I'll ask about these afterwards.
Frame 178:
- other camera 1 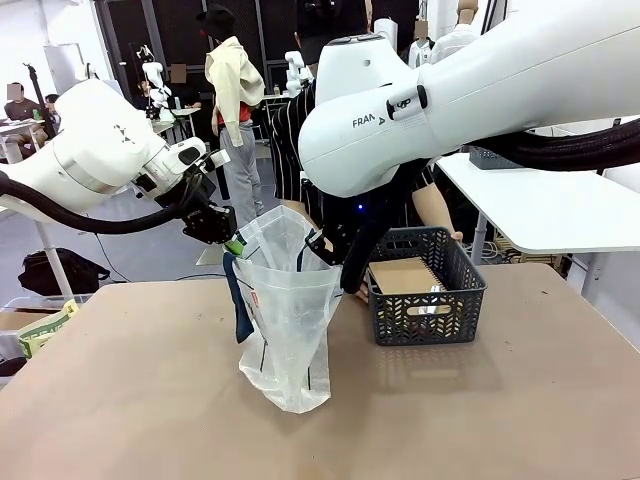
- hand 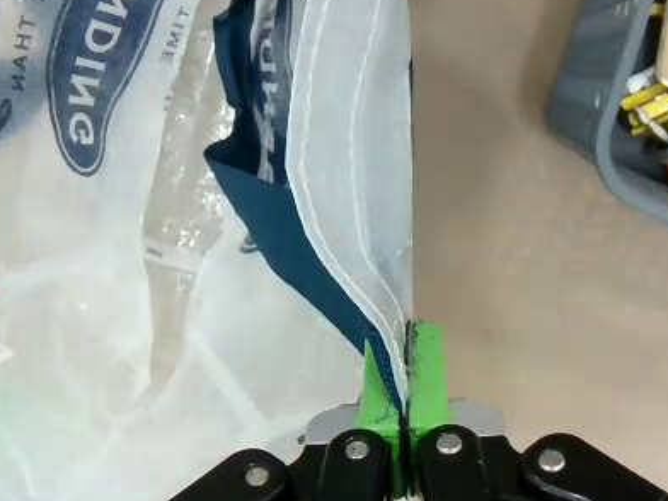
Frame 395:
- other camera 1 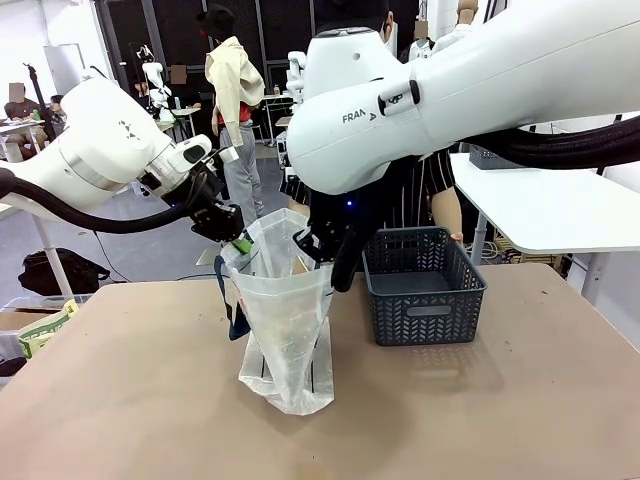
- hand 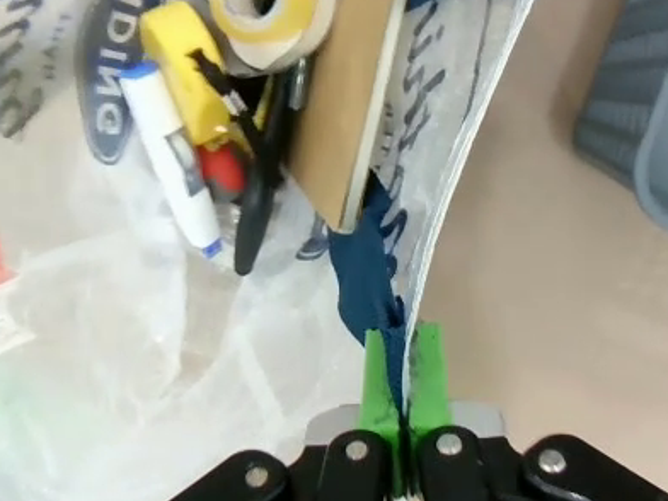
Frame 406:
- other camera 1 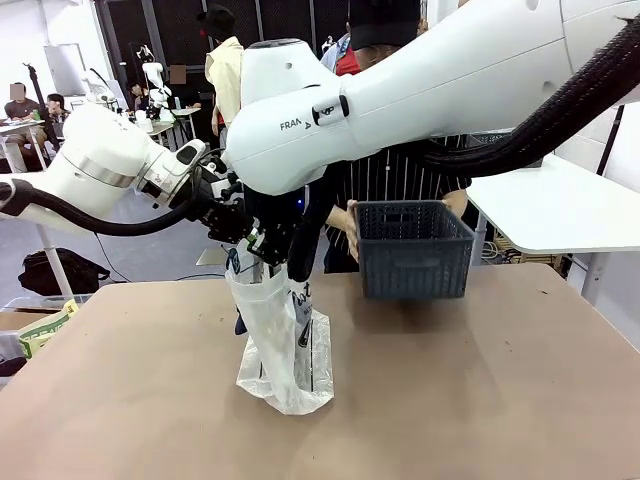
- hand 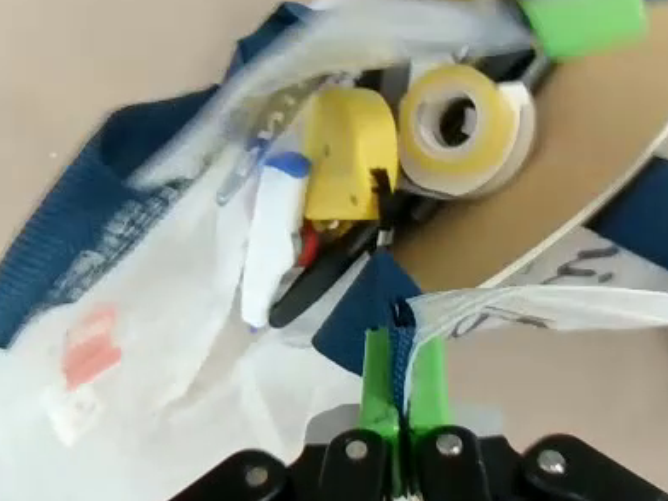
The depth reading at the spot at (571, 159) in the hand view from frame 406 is 25.6 cm.
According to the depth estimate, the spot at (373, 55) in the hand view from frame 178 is 11.1 cm from the camera.
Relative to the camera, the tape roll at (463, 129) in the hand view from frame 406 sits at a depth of 27.5 cm.
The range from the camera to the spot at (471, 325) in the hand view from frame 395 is 38.5 cm.
